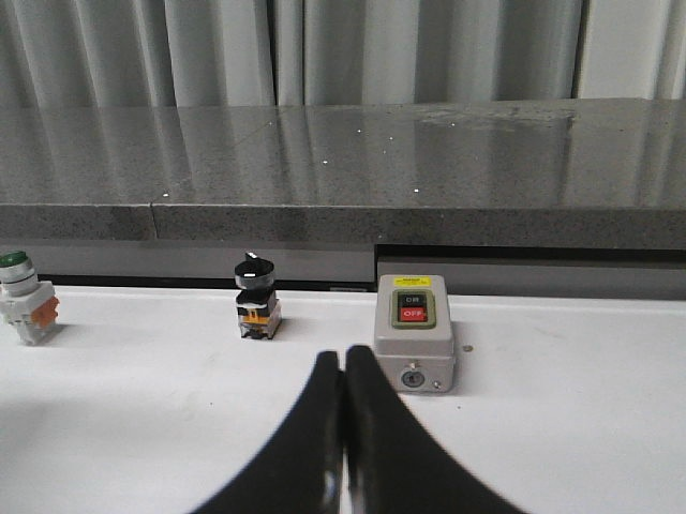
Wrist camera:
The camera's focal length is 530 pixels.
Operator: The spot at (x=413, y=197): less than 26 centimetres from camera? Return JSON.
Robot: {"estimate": false}
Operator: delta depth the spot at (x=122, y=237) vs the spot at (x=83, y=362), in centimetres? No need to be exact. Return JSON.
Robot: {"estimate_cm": 9}
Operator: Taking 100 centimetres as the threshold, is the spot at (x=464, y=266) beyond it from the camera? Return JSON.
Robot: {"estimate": false}
